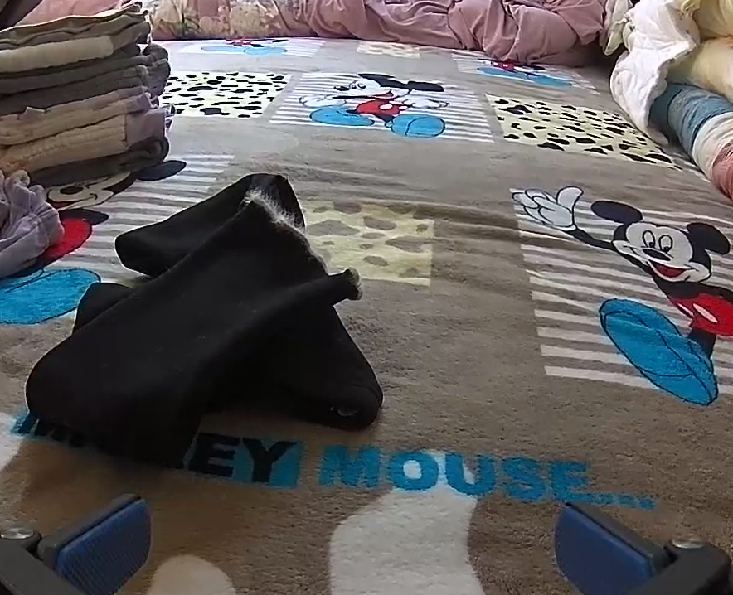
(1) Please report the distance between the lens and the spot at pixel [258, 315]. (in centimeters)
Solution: around 32.5 centimeters
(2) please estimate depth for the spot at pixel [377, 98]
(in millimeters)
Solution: around 938 millimeters
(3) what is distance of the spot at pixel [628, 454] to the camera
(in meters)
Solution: around 0.333 meters
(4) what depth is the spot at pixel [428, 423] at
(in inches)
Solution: around 13.6 inches
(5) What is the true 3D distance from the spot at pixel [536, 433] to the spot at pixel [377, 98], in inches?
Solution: around 28.2 inches
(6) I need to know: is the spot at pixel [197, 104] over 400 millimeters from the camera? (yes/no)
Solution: yes
